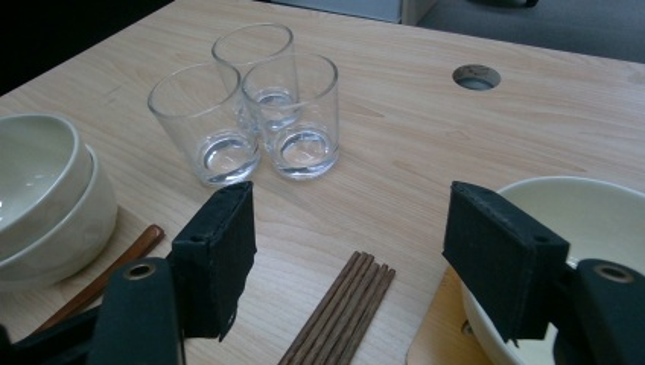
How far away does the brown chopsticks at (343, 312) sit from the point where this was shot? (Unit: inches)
8.5 inches, roughly.
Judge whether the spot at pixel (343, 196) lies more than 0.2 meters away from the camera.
Yep.
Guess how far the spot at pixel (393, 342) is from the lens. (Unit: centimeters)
About 20.2 centimeters.
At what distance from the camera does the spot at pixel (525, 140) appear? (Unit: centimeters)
Around 29.4 centimeters.
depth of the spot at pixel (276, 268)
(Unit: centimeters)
The depth is 24.3 centimeters.
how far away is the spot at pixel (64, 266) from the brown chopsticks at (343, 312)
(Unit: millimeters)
Around 197 millimeters, point to point.
